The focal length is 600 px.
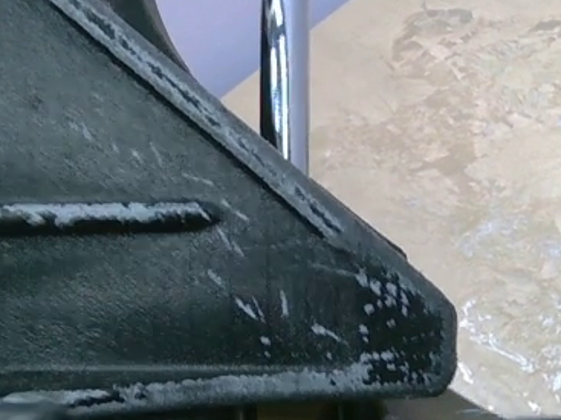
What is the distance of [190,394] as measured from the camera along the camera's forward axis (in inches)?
2.87

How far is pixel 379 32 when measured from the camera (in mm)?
521

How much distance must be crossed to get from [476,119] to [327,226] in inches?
15.15

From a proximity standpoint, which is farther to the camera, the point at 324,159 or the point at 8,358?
the point at 324,159

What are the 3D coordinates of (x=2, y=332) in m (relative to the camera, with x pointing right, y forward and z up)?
(-0.035, 0.075, -0.015)

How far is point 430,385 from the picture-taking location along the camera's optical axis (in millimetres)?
75

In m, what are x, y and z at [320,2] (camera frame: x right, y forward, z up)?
(0.037, 0.571, 0.194)

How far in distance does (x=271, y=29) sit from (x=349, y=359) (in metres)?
0.052

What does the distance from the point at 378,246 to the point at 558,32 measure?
443 millimetres

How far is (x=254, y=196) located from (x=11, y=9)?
3.8 cm

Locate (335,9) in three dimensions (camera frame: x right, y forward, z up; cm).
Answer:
(5.3, 58.3, 19.2)

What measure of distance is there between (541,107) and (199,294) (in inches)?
15.69

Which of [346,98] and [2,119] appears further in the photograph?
[346,98]

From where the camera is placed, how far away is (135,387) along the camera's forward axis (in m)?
0.073

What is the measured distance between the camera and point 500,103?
43.0cm

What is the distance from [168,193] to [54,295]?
0.063ft

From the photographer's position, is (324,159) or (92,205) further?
(324,159)

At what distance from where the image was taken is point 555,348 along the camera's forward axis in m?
0.319

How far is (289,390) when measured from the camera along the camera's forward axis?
0.236ft

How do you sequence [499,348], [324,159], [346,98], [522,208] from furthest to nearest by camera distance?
[346,98]
[324,159]
[522,208]
[499,348]

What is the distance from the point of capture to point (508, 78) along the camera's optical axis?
1.441 ft

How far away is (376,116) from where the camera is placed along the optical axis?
0.465m

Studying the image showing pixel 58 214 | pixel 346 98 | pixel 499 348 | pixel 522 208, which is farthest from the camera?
pixel 346 98
